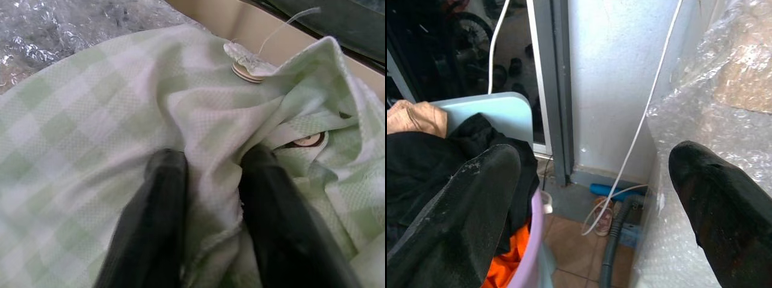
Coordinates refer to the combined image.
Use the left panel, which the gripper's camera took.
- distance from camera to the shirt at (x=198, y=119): 8.5 cm.
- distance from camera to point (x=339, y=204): 8.9 cm.
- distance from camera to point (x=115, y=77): 9.8 cm.
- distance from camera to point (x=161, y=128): 9.5 cm.
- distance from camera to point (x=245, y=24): 39.3 cm.
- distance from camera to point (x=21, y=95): 9.7 cm.
